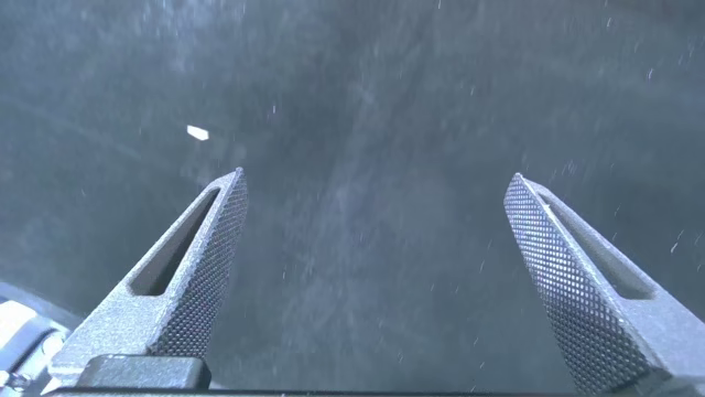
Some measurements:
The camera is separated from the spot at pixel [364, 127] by 0.320 m.
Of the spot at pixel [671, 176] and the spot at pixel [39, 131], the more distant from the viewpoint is the spot at pixel [39, 131].
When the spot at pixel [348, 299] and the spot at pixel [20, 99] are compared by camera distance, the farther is the spot at pixel [20, 99].
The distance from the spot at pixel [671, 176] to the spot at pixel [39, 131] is 0.572 m.
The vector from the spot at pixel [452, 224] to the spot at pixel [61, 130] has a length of 0.379 m.
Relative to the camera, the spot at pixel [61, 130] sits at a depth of 0.343 m.
